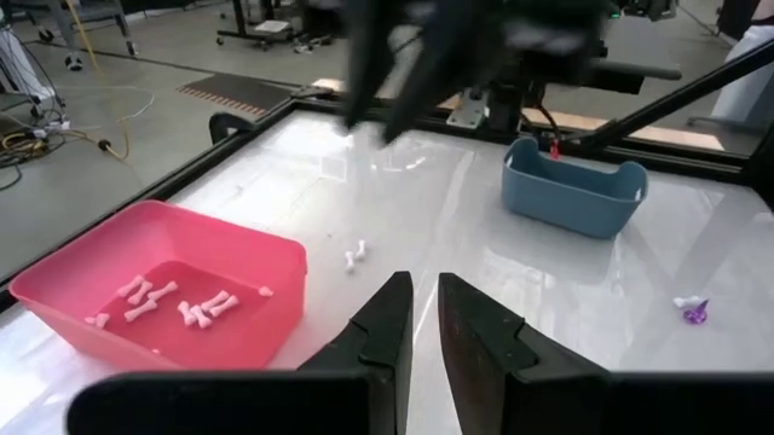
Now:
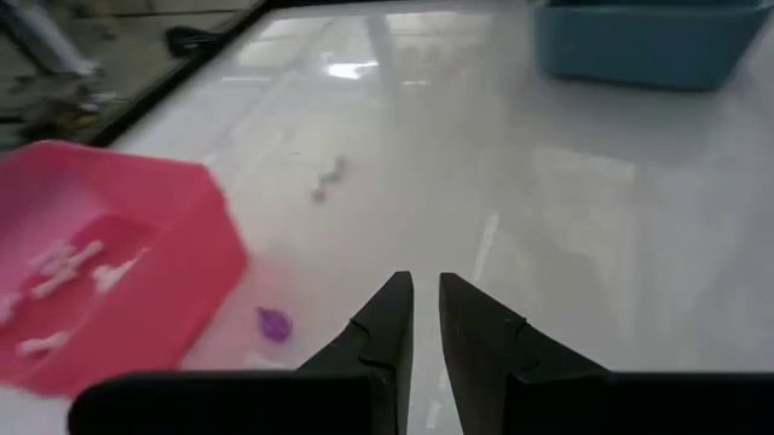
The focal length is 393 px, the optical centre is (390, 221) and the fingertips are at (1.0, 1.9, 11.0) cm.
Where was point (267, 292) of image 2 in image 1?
[318, 341]
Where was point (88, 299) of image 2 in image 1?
[171, 327]
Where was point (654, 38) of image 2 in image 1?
[574, 203]
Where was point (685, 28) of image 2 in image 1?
[591, 202]
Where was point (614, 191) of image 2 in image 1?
[542, 293]
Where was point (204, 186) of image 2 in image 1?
[297, 260]
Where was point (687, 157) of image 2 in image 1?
[589, 279]
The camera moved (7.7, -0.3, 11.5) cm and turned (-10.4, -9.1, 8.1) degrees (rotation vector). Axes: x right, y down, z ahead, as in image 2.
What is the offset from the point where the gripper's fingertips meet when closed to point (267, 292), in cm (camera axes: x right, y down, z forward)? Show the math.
Same point in image 1: (318, 341)
Lens distortion: small
Corrected for the turn = (318, 341) rotated by (10.4, 9.1, -8.1) degrees = (394, 269)
Shift in x = 394 - 267 = 127 px
Pixels from centre = 394 - 390 = 4 px
Depth = (focal length × move right - pixels from centre × move ahead) / shift = (393 × 7.7 - 4 × 11.5) / 127 = (3026.1 - 46) / 127 = 2980.1 / 127 = 23.5 cm
Right of the camera = (x - centre x) × depth / focal length = (267 - 390) × 23.5 / 393 = -7.4 cm
Down from the camera = (y - centre y) × depth / focal length = (292 - 221) × 23.5 / 393 = 4.2 cm
From the fingertips = (right, down, depth) - fingertips = (-7.4, 4.2, 23.5) - (1.0, 1.9, 11.0) = (-8.4, 2.3, 12.5) cm
Would closing now pinch that exact spot? no
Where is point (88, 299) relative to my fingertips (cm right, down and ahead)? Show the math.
Same point in image 1: (171, 327)
Lens distortion: small
Corrected for the turn = (171, 327) rotated by (10.4, 9.1, -8.1) degrees = (263, 271)
Shift in x = 263 - 88 = 175 px
Pixels from centre = 263 - 390 = -127 px
Depth = (focal length × move right - pixels from centre × move ahead) / shift = (393 × 7.7 - (-127) × 11.5) / 175 = (3026.1 - (-1460.5)) / 175 = 4486.6 / 175 = 25.6 cm
Right of the camera ≈ -19.9 cm
Down from the camera ≈ 5.2 cm
From the fingertips = (right, down, depth) - fingertips = (-19.9, 5.2, 25.6) - (1.0, 1.9, 11.0) = (-20.9, 3.3, 14.6) cm
Would closing now pinch that exact spot? no
